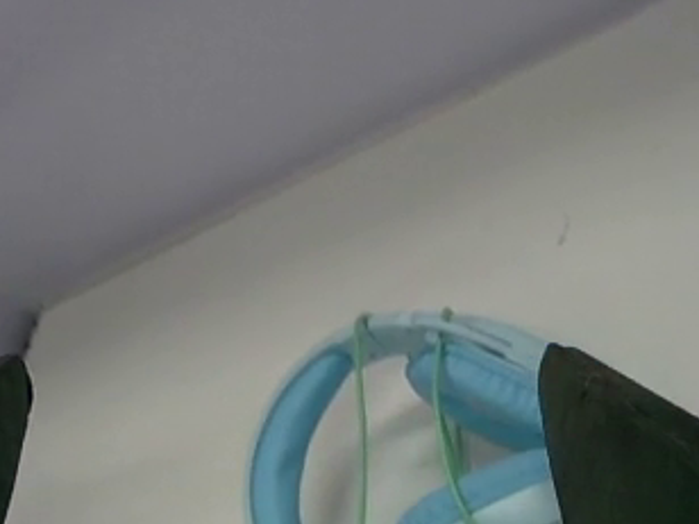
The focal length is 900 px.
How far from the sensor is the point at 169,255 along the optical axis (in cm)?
90.8

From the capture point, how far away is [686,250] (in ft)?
1.742

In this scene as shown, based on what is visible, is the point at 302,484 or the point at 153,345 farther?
the point at 153,345

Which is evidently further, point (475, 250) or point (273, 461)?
point (475, 250)

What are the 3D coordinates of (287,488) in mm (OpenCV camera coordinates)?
(-36, 129, 509)

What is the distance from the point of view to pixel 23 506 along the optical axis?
0.807 m

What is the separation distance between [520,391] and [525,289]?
15.0cm

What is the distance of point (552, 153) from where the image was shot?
64.9cm

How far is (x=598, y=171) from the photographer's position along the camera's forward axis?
61.0 centimetres

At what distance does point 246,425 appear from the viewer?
0.682 metres

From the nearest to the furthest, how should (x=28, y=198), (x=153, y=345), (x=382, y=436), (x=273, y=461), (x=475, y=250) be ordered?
(x=273, y=461), (x=382, y=436), (x=475, y=250), (x=153, y=345), (x=28, y=198)

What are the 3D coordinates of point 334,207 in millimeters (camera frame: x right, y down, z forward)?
(-13, -47, 774)

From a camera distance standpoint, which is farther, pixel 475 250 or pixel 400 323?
pixel 475 250

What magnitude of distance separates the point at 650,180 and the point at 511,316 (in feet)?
0.403

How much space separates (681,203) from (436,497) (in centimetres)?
25.4

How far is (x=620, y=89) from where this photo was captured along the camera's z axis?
64.3cm

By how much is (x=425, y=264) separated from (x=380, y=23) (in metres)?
0.209

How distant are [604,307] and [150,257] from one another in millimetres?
529

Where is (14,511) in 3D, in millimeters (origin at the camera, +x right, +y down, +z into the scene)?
(-308, 229, 811)

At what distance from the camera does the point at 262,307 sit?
757mm

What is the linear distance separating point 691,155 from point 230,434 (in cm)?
38.4

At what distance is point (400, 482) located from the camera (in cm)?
56.1

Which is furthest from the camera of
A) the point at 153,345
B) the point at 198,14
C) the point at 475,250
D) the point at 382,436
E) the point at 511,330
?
the point at 153,345
